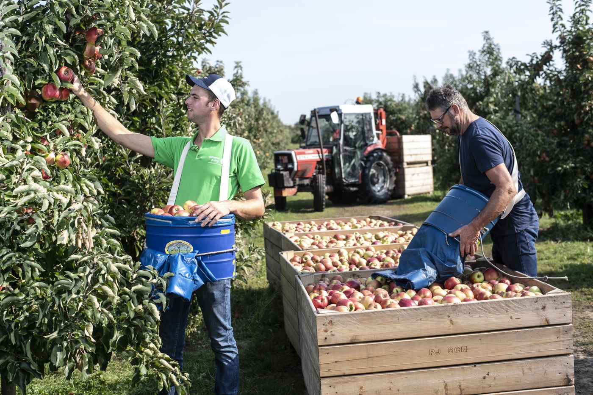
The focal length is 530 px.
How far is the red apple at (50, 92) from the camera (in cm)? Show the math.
Edge pixels: (41, 91), (59, 91)
Physical size ~ 8.5 cm
Apparent size = 59 - 41 = 18 px
Depth = focal length * physical size / apparent size = 530 * 8.5 / 18 = 250.3 cm
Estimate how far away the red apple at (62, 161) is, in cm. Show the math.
Edge pixels: (56, 165), (68, 155)
Physical size ~ 7.0 cm
Apparent size = sqrt((68 - 56)**2 + (165 - 155)**2) = 16 px
Depth = focal length * physical size / apparent size = 530 * 7.0 / 16 = 231.9 cm
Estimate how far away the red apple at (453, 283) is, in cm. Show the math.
Edge pixels: (444, 288), (459, 278)
Physical size ~ 10.5 cm
Apparent size = sqrt((459 - 444)**2 + (288 - 278)**2) = 18 px
Depth = focal length * physical size / apparent size = 530 * 10.5 / 18 = 309.2 cm
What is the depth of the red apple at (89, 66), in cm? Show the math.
Edge pixels: (85, 59), (93, 73)
Physical size ~ 8.2 cm
Apparent size = sqrt((93 - 85)**2 + (73 - 59)**2) = 16 px
Depth = focal length * physical size / apparent size = 530 * 8.2 / 16 = 271.6 cm
